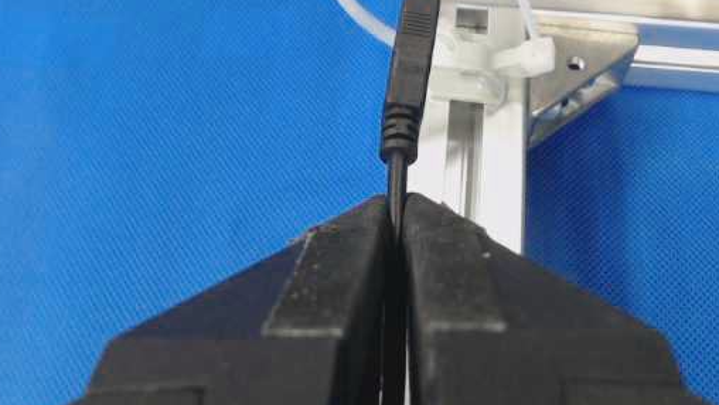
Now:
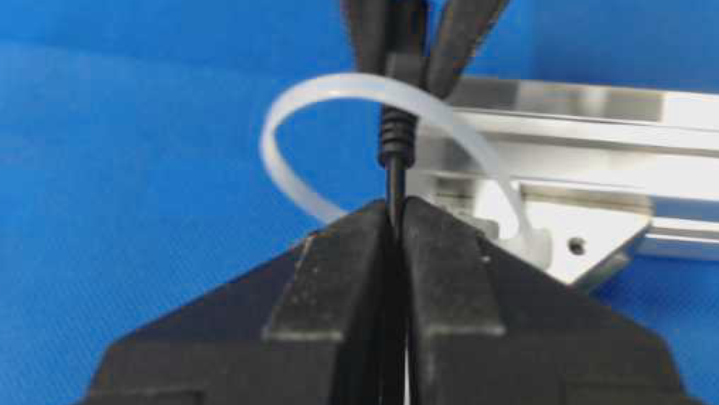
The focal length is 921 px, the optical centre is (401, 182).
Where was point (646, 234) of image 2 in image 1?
[636, 62]
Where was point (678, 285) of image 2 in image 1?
[665, 112]
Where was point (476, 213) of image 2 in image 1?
[487, 37]
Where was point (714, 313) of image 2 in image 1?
[695, 135]
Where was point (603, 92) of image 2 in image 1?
out of view
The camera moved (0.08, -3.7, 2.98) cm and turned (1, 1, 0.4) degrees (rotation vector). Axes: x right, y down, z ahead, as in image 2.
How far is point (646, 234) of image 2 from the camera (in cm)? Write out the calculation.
Same point in image 1: (636, 62)
Lens distortion: small
Corrected for the turn = (636, 62) rotated by (-1, -1, -0.4) degrees = (618, 77)
Shift in y = 77 - 234 = -157 px
Pixels from centre = 77 - 182 = -105 px
Depth = (focal length * move down - pixels from centre * move ahead) / shift = (921 * (-3.7) - (-105) * 2.98) / (-157) = (-3407.7 - (-312.9)) / (-157) = -3094.8 / (-157) = 19.7 cm
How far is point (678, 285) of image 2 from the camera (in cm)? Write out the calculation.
Same point in image 1: (665, 112)
Lens distortion: small
Corrected for the turn = (665, 112) rotated by (-1, -1, -0.4) degrees = (647, 127)
Shift in y = 127 - 285 = -158 px
Pixels from centre = 127 - 182 = -55 px
Depth = (focal length * move down - pixels from centre * move ahead) / shift = (921 * (-3.7) - (-55) * 2.98) / (-158) = (-3407.7 - (-163.9)) / (-158) = -3243.8 / (-158) = 20.5 cm
